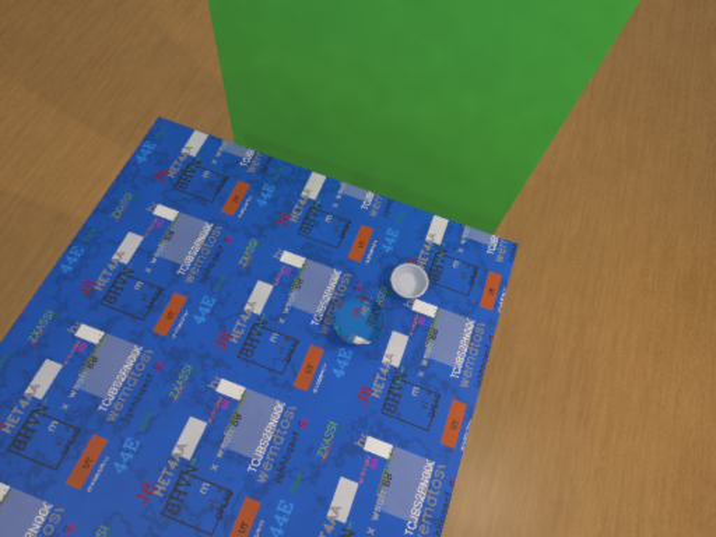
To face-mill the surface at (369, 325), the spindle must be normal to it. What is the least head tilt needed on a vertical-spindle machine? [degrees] Roughly 2°.
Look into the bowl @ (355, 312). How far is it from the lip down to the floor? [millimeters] Roughly 17 mm.
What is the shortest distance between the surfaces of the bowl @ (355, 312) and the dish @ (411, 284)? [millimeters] Roughly 37 mm.
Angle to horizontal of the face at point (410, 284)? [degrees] Roughly 1°.
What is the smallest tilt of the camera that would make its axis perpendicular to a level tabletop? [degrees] Roughly 26°.
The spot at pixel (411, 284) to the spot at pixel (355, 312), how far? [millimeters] Roughly 112 mm.
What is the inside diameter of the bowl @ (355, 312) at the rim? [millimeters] Roughly 85 mm.
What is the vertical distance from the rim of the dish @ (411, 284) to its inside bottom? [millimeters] Roughly 18 mm.
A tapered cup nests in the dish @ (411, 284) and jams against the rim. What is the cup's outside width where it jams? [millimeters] Roughly 57 mm.
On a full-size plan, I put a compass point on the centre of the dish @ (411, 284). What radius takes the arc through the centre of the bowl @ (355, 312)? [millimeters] Roughly 112 mm.
